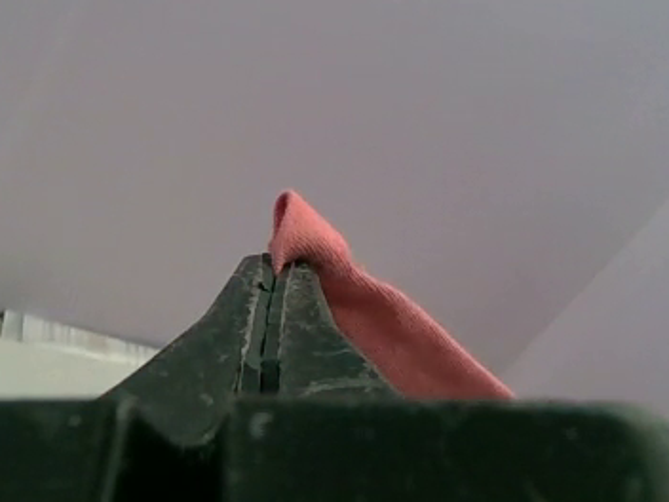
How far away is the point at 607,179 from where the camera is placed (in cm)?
102.3

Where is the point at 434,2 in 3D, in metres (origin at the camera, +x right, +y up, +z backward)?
(0.106, 0.265, -0.782)

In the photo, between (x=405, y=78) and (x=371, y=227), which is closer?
(x=405, y=78)

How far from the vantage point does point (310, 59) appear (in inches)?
30.86

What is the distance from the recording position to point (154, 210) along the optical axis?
2.791ft

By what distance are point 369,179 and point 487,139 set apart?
15.5 cm

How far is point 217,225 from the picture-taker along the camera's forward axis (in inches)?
35.06

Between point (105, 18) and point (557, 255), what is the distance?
27.99 inches

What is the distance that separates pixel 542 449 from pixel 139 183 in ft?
2.70

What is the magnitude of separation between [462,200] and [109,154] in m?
0.45

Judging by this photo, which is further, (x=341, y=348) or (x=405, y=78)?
(x=405, y=78)

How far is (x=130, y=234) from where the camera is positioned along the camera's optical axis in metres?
0.86

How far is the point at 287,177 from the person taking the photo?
0.87m

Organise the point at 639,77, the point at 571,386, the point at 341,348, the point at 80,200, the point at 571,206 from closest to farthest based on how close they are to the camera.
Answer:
the point at 341,348, the point at 80,200, the point at 639,77, the point at 571,206, the point at 571,386

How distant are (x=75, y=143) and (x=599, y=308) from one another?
772 mm

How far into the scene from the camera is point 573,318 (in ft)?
3.77

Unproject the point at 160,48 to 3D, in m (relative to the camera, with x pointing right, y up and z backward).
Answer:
(-0.174, 0.202, -0.728)

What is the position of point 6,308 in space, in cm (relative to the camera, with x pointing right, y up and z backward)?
(-39.1, -6.9, -88.0)

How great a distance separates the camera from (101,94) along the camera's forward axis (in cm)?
74.1

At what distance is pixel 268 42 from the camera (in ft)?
2.48

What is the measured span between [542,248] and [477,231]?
0.12m

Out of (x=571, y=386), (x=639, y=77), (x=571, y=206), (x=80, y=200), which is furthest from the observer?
(x=571, y=386)

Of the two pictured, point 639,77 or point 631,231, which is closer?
point 639,77
